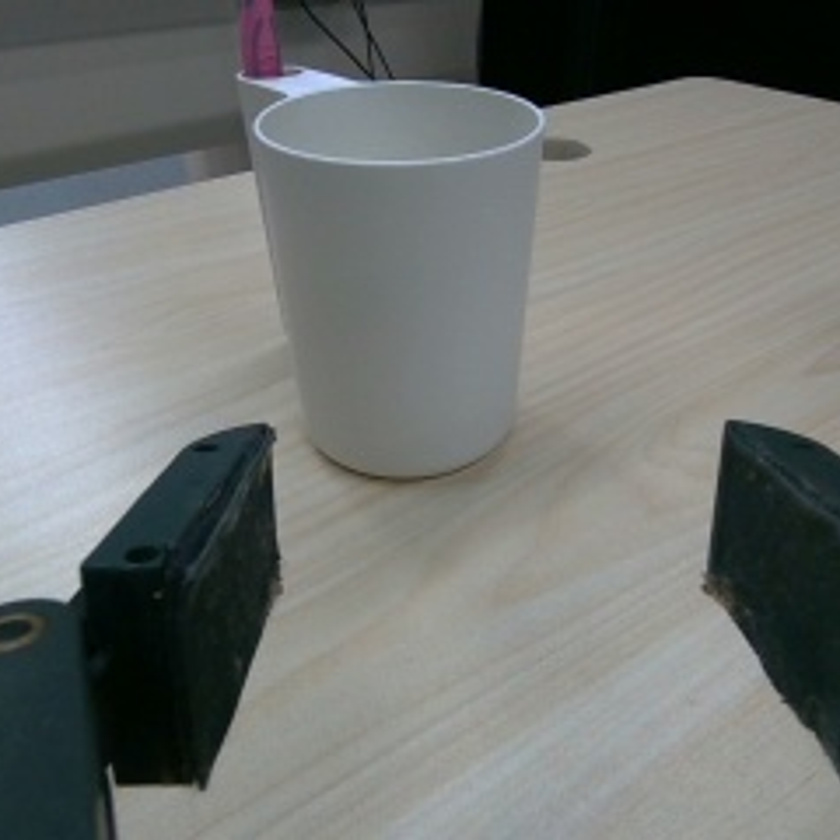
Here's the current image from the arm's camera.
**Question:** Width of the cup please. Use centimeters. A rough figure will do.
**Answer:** 7

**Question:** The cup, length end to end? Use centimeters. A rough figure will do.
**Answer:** 12

